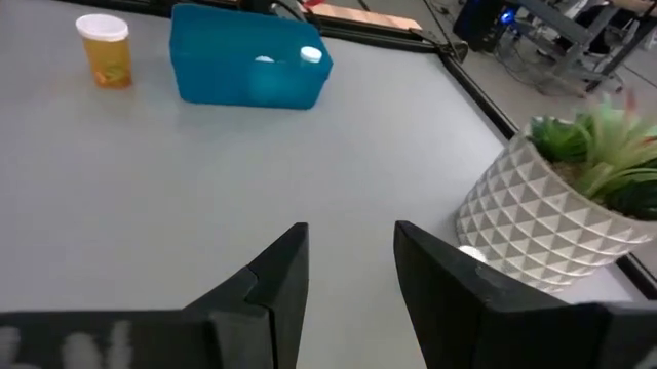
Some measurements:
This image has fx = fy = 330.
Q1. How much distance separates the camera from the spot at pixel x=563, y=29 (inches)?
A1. 103.8 inches

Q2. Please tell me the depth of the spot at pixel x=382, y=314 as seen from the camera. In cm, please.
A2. 27.5 centimetres

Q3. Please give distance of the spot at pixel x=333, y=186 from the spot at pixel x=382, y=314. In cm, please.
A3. 13.9 centimetres

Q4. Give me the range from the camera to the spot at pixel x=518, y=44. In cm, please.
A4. 320.6 centimetres

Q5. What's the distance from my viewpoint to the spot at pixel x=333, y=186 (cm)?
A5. 35.8 centimetres

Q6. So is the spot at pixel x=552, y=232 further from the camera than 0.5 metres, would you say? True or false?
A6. false

